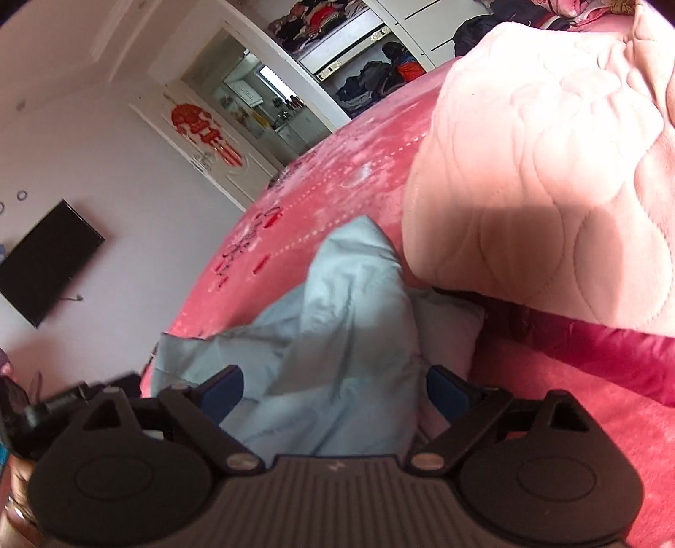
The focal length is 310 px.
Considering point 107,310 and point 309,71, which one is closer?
point 107,310

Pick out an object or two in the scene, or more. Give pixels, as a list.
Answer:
- wall television (42,261)

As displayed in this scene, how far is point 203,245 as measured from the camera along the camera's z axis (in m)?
2.15

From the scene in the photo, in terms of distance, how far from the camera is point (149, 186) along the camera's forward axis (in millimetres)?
1898

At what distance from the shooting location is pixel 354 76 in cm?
200.3

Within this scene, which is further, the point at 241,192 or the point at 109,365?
the point at 241,192

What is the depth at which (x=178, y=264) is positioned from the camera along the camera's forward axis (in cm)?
192.1

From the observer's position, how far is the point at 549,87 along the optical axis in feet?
0.29

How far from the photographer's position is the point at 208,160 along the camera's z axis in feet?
7.79

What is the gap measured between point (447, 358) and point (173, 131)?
2.89m

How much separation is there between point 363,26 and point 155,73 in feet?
7.14

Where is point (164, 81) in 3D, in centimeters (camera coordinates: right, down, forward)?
(-178.7, -216.5, 225.5)

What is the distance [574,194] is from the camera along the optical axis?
8.3 cm

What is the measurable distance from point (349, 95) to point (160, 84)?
1.91m

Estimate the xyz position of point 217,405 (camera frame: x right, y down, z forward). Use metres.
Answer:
(-0.045, 0.041, 0.104)

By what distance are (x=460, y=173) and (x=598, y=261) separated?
0.229 feet

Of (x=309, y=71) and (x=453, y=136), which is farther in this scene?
(x=309, y=71)

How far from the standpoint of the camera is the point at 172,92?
7.368 feet
